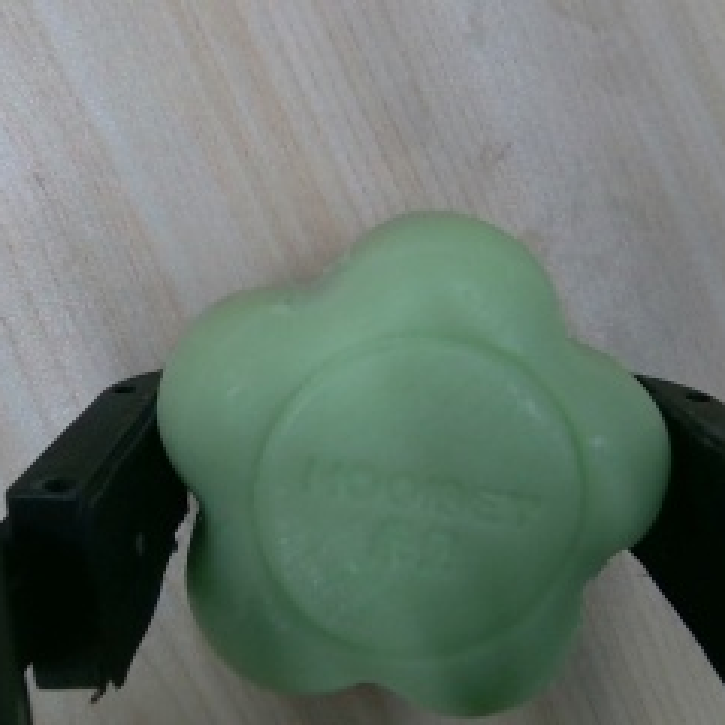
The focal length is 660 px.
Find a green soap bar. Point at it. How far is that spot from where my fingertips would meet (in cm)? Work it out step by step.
Where the fingertips would meet: pixel (386, 400), depth ≈ 11.2 cm
Green soap bar: pixel (418, 448), depth ≈ 6.2 cm
Forward = object depth − fingertip depth = 6.2 − 11.2 = -5.0 cm
Right of the fingertips ≈ -0.1 cm
Down from the fingertips ≈ 0.2 cm
Distance = √(forward² + right² + down²) = √((-5.0)² + (-0.1)² + 0.2²) = 5.0 cm
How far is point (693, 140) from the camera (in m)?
0.108
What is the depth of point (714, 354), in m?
0.113
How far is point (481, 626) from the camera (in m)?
0.064
